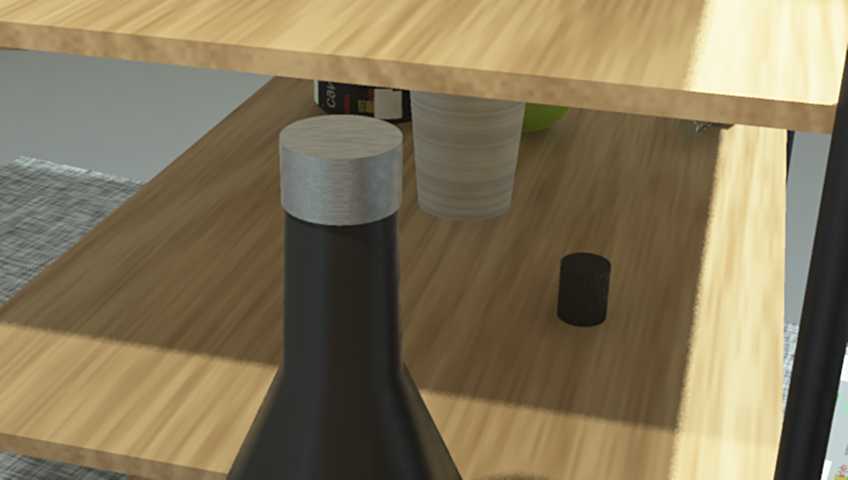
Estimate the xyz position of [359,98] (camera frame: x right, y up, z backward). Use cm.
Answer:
(-3.6, 8.0, -71.7)

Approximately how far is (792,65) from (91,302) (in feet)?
1.012

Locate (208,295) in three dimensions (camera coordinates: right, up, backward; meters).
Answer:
(-0.091, -0.023, -0.537)

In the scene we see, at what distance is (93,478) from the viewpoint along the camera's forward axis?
679mm

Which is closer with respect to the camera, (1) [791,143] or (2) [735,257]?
(2) [735,257]

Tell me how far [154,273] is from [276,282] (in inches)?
2.14

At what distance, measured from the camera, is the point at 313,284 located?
311mm

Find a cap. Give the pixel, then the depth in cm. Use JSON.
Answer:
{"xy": [583, 289], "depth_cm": 51.2}

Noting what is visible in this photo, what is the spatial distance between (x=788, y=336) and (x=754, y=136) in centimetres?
17.3

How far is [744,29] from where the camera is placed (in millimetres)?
383

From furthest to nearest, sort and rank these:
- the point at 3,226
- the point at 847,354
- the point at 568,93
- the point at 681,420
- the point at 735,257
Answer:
the point at 3,226 > the point at 847,354 > the point at 735,257 > the point at 681,420 > the point at 568,93

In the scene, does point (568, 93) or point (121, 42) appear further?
point (121, 42)

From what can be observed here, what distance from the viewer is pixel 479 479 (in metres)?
0.425

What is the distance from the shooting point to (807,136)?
3.074 metres

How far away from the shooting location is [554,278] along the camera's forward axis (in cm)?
55.8

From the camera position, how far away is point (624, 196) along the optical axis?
2.105 feet

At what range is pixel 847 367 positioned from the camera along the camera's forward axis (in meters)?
0.724

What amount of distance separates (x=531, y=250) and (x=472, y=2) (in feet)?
0.653
